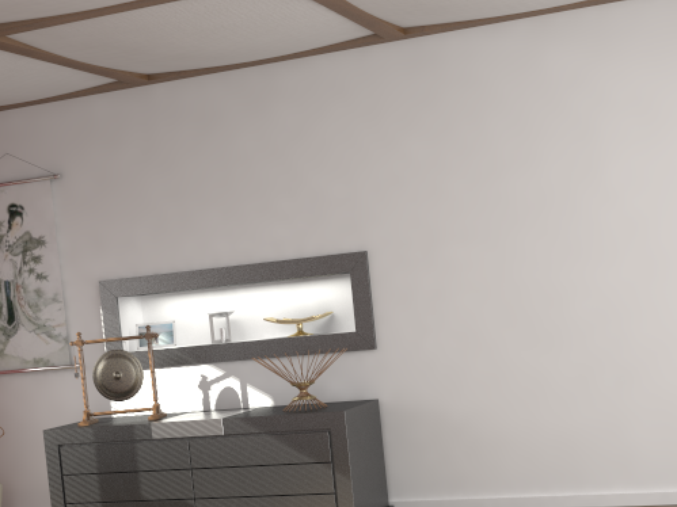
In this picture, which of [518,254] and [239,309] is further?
[239,309]

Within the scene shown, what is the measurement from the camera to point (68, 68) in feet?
19.2

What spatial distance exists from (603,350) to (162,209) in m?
2.51

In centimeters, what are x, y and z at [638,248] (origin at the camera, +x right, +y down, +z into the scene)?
(143, -2, 574)

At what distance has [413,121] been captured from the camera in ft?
20.1

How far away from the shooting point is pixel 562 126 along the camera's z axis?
5.87 metres

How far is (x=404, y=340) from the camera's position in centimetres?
615

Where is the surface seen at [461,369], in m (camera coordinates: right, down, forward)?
(0.62, 0.59, 6.04)

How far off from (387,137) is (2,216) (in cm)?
237

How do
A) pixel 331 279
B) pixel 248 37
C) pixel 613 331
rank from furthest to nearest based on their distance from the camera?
pixel 331 279 → pixel 613 331 → pixel 248 37

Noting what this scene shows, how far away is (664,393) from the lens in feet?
18.7

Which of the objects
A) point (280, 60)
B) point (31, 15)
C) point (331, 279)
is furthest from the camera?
point (331, 279)

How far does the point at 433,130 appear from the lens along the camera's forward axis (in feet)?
20.0

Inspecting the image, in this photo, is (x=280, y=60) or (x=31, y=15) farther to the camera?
(x=280, y=60)

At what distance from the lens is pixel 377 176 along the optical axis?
6.21 metres

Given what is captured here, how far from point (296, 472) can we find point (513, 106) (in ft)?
6.82

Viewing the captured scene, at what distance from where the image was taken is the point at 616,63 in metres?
5.78

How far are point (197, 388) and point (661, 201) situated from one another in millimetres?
2648

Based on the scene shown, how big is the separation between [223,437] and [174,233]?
128 centimetres

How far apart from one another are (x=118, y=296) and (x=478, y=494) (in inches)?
89.8

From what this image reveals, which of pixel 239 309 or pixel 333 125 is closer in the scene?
pixel 333 125

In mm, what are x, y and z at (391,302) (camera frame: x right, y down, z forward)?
(272, 256, 6180)

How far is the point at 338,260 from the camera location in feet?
20.5
